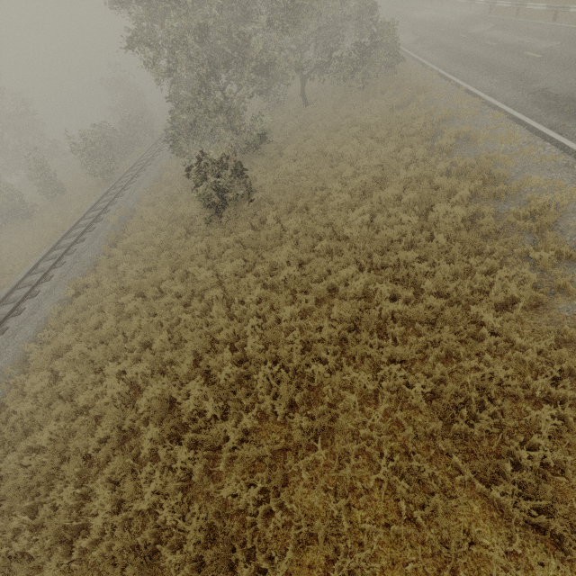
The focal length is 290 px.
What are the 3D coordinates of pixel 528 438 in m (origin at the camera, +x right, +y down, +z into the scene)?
(4.11, 2.57, 4.92)

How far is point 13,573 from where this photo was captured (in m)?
5.90

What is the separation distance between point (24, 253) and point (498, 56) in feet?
103

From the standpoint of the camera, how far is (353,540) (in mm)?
4512

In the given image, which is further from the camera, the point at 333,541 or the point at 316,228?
the point at 316,228

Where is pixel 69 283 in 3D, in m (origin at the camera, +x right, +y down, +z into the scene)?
(-9.51, -0.22, 12.55)

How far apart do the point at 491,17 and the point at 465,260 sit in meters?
30.0

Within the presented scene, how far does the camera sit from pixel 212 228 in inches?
503

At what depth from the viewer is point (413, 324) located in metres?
7.07

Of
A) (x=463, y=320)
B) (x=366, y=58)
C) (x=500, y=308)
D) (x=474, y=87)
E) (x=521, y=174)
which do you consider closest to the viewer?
(x=463, y=320)

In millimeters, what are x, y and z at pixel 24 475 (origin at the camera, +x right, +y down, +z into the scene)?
(-6309, 4497, 6902)

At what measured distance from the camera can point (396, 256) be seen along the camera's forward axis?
26.0ft

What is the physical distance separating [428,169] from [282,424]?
987cm

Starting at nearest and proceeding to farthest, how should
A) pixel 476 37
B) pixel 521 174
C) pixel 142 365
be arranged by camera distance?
pixel 142 365, pixel 521 174, pixel 476 37

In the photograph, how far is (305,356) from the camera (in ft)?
23.2

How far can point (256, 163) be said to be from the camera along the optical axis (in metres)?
16.7

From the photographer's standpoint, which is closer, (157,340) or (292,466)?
(292,466)

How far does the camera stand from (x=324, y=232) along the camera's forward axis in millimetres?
10719

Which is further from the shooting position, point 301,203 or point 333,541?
point 301,203

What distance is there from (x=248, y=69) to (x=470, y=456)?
57.9 feet

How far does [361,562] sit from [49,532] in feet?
19.5

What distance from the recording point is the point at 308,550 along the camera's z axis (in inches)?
188
